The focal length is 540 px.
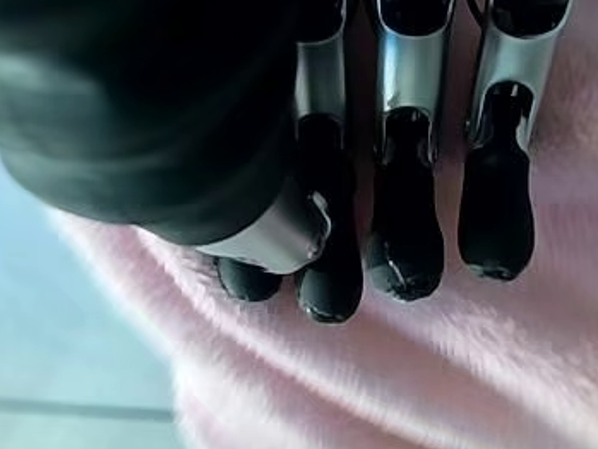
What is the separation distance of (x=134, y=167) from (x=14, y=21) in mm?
16

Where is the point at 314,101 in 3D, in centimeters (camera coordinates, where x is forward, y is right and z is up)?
(11.0, 0.3, 2.4)

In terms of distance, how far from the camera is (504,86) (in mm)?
102

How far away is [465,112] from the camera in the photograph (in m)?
0.110

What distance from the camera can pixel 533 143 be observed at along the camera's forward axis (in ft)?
0.379

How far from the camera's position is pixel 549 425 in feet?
0.419

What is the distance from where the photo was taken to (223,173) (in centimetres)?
6.5

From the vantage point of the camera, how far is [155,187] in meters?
0.060

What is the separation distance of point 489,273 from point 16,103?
8.0cm

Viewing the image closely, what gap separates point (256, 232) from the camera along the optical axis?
3.45 inches

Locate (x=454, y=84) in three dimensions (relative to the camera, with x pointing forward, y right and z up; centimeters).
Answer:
(11.0, 3.2, 2.9)

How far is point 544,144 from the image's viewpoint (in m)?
0.115

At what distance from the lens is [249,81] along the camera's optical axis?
6.5 centimetres

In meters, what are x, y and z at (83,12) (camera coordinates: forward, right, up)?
(0.046, -0.017, 0.017)
